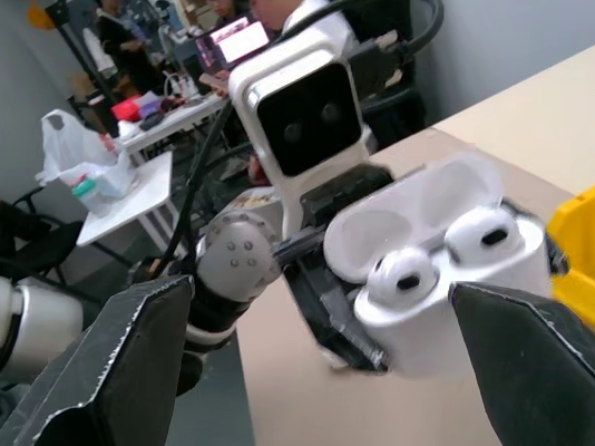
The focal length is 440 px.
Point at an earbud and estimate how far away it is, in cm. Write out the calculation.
Pixel: (402, 278)
Edge pixels: (369, 292), (433, 264)
Span in pixels = sqrt((433 - 369)^2 + (292 - 264)^2) = 70 px
Physical span ≈ 1.8 cm
Depth = focal length * physical span / span in pixels = 440 * 1.8 / 70 = 11.3 cm
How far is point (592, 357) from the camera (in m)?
0.06
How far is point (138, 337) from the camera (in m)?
0.07
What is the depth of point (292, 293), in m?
0.16
